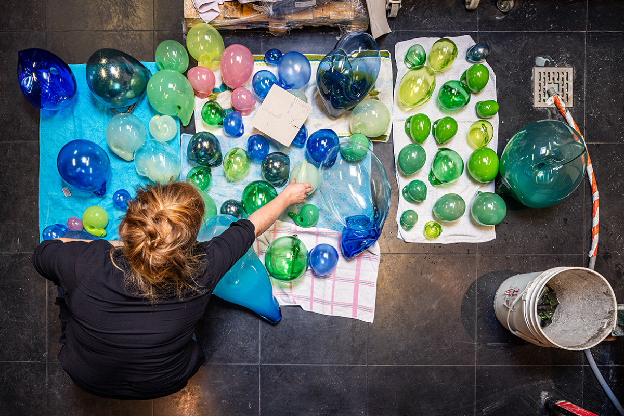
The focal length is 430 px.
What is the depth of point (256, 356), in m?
1.91
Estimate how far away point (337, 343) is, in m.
1.92
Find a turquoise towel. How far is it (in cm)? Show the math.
Location: (93, 131)
Edge pixels: (65, 223), (143, 62)
Span in pixels = √((143 - 65)² + (223 - 62)²) = 179 px
Physical span ≈ 79.5 cm
Depth = focal length × physical span / span in pixels = 430 × 79.5 / 179 = 191.0 cm
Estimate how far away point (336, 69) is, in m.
1.68
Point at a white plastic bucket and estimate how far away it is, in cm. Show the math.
Location: (570, 313)
Edge pixels: (494, 303), (616, 312)
Span in pixels = √((616 - 494)² + (312 - 303)²) = 122 px
Physical span ≈ 48.7 cm
Depth = focal length × physical span / span in pixels = 430 × 48.7 / 122 = 171.6 cm
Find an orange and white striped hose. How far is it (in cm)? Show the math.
Location: (589, 177)
Edge pixels: (553, 88), (593, 268)
Span in pixels = √((593 - 553)² + (268 - 88)²) = 184 px
Physical span ≈ 82.2 cm
Depth = focal length × physical span / span in pixels = 430 × 82.2 / 184 = 192.1 cm
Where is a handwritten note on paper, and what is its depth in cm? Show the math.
Location: (281, 115)
Edge pixels: (269, 136), (294, 95)
Span in pixels = √((294 - 269)² + (136 - 95)²) = 48 px
Physical span ≈ 20.2 cm
Depth = focal length × physical span / span in pixels = 430 × 20.2 / 48 = 181.0 cm
